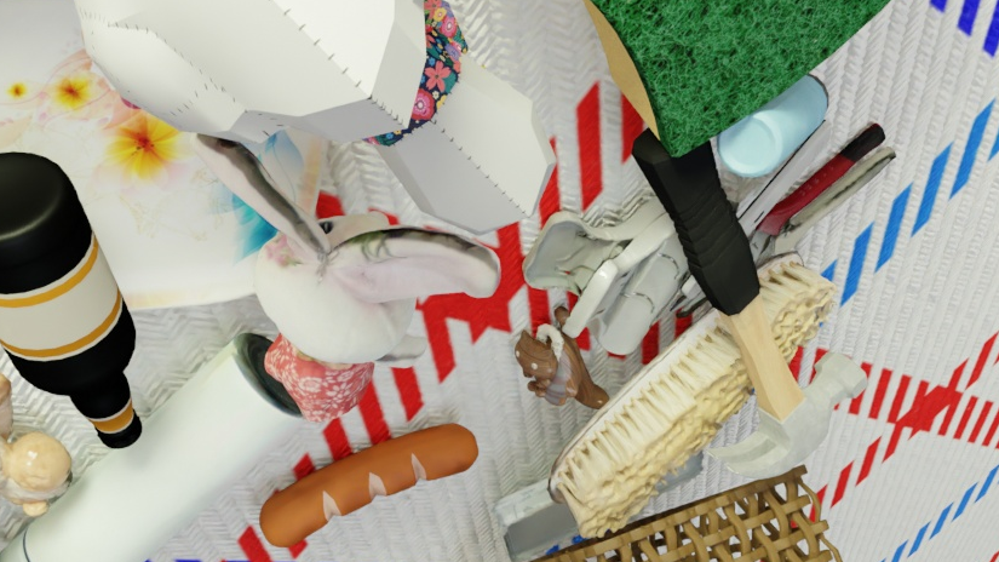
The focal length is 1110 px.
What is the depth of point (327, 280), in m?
0.54
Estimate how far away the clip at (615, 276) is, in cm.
74.7
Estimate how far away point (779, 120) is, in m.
0.64
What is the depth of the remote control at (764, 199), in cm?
75.2
